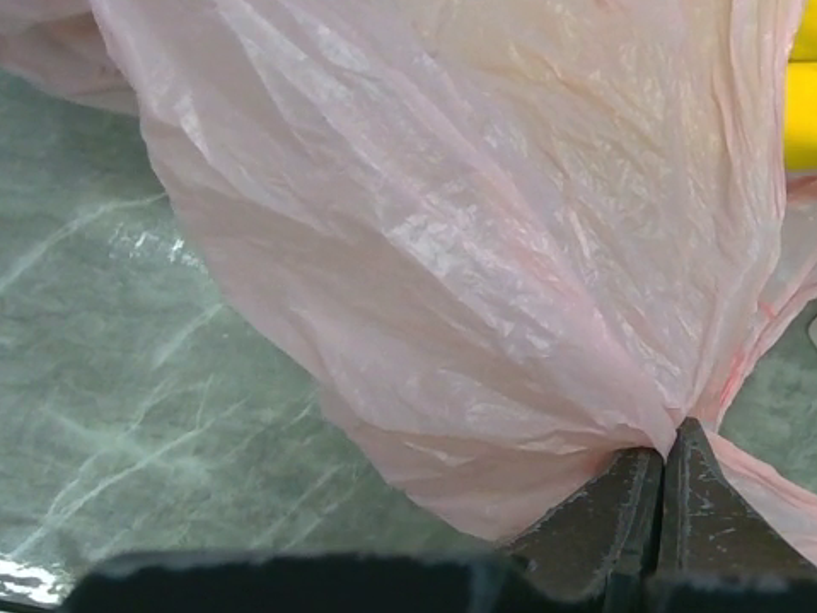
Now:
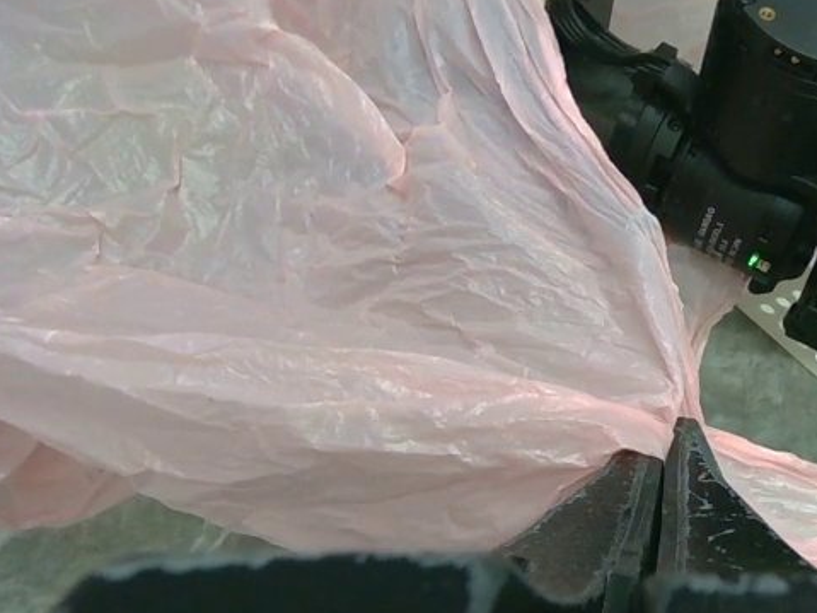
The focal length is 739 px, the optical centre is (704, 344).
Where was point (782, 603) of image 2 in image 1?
on the gripper
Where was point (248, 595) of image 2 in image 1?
on the gripper
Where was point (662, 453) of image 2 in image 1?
on the gripper
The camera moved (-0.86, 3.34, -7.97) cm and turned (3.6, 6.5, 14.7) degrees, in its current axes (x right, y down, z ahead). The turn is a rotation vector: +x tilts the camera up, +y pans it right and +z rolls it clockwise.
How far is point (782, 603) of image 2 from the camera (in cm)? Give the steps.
Same point in image 1: it moves with the camera, so can't triangulate
Depth by eye: about 3.3 cm
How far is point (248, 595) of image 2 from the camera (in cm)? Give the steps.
Same point in image 1: it moves with the camera, so can't triangulate
Depth by eye: about 3.3 cm
